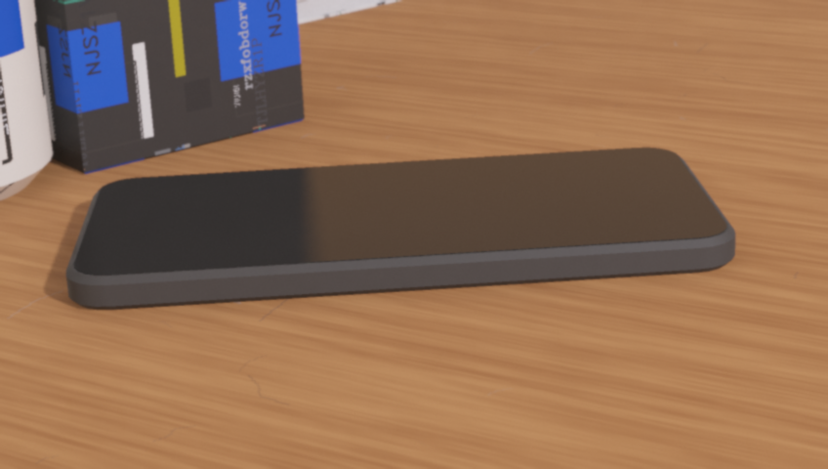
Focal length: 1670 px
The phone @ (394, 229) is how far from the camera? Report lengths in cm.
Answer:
38.4 cm
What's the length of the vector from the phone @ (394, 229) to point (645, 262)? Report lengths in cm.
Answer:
5.8 cm
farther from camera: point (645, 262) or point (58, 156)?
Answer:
Point (58, 156)
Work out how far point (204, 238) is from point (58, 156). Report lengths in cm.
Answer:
10.4 cm
